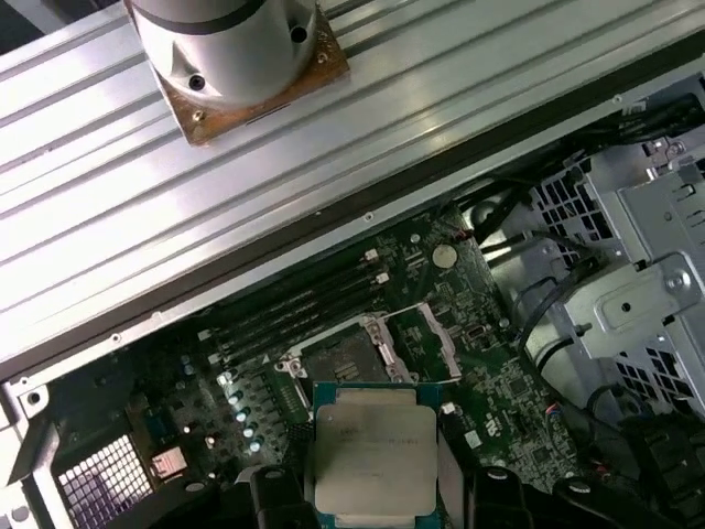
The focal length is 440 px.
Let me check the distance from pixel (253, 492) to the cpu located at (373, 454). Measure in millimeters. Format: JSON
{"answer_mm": 59}
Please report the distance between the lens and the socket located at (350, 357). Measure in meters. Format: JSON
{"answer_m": 0.357}
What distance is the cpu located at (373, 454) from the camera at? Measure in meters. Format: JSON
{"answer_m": 0.151}
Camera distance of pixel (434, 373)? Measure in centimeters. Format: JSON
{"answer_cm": 35.8}
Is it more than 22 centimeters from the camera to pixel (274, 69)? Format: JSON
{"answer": true}
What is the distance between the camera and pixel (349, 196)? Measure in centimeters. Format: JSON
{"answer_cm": 21.4}
